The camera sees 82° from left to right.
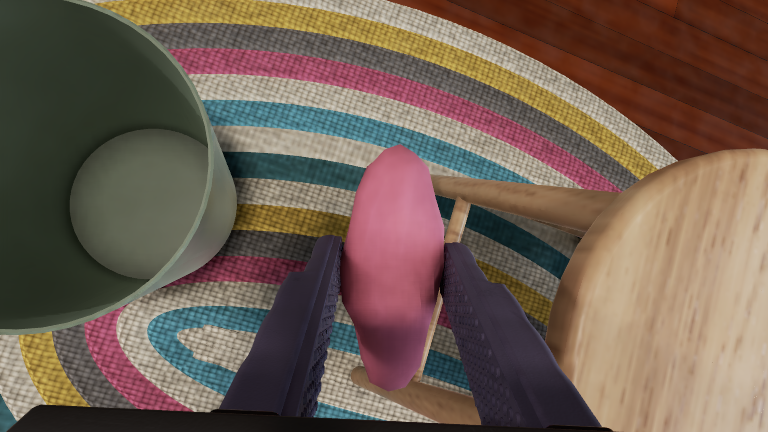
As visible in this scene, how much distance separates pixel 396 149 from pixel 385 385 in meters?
0.103

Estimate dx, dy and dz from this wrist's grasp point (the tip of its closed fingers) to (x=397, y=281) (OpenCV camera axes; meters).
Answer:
(0.002, 0.005, -0.021)

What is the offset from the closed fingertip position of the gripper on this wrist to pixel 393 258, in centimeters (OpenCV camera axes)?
(0.0, -0.4, -2.0)

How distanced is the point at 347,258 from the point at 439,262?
0.040 meters

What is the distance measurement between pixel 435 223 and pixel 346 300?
0.167 feet

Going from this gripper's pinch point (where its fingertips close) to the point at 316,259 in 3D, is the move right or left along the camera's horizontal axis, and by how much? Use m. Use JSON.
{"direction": "left", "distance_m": 0.030}

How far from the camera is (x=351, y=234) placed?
7.36 inches

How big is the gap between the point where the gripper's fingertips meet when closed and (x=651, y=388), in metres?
0.170

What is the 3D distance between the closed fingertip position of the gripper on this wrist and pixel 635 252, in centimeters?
14.8

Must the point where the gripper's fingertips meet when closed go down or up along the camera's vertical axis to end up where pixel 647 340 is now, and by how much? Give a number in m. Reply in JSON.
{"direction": "down", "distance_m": 0.049}

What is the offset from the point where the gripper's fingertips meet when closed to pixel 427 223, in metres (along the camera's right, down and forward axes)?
(0.015, -0.019, -0.015)

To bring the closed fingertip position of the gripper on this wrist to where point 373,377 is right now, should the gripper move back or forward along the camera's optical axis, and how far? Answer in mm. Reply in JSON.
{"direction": "back", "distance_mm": 20}

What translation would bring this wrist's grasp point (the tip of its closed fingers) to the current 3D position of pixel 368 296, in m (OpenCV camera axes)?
(-0.010, 0.011, -0.026)

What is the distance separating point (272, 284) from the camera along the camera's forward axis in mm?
650

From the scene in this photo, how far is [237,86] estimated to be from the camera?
0.661 meters

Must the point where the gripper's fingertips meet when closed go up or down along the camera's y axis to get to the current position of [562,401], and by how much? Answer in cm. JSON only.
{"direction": "down", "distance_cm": 1.9}

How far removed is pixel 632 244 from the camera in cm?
25.4

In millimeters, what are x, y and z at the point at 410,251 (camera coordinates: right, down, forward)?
(11, 15, 189)

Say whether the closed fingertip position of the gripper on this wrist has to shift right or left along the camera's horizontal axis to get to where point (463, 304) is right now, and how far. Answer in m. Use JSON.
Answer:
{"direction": "right", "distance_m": 0.025}

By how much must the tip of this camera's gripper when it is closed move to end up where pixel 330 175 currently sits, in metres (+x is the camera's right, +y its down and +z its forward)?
(-0.085, -0.084, 0.469)
